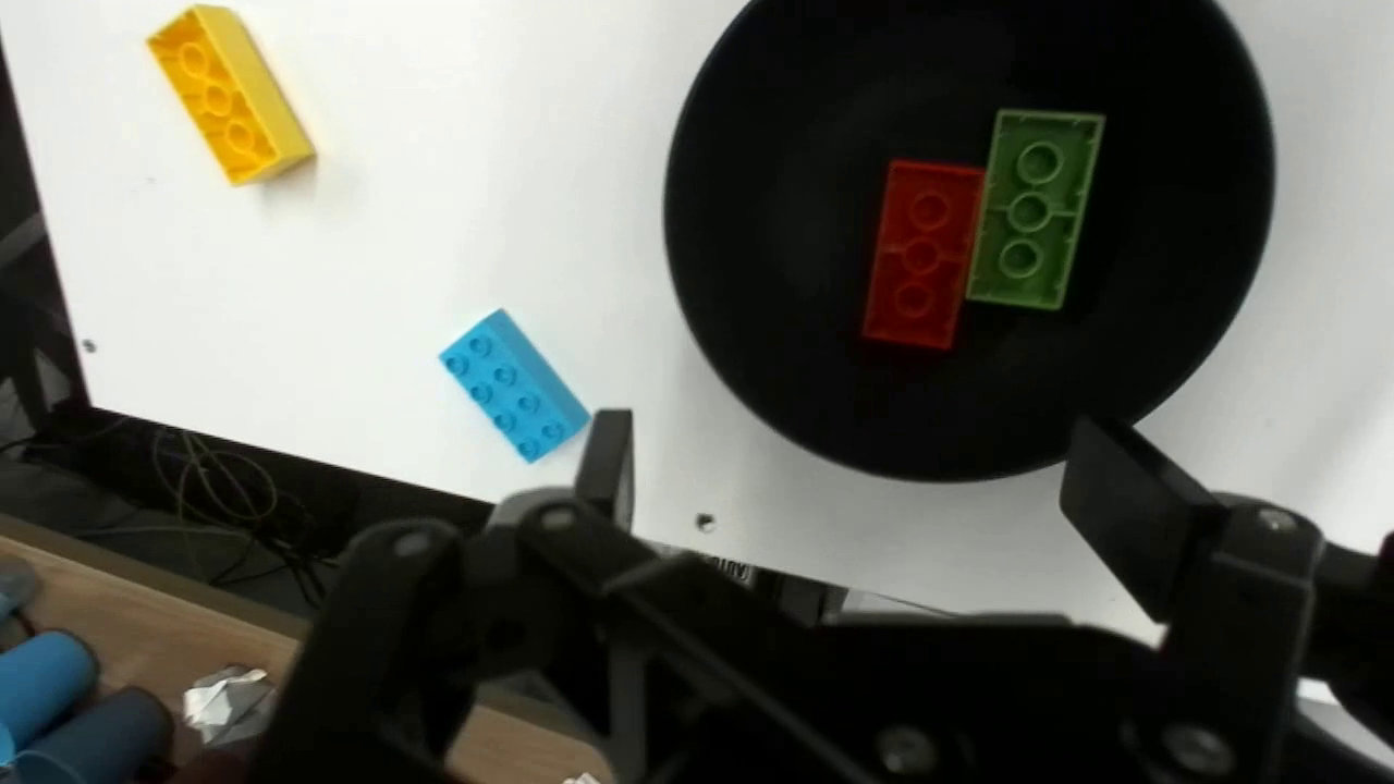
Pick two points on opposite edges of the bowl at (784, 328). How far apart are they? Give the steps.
True size ≈ 17.1 cm
Opposite edges: (665, 241), (1264, 241)
Size in the image = 1264 - 665 = 599 px
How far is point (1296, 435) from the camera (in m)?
0.299
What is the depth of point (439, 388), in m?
0.385
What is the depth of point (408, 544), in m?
0.105
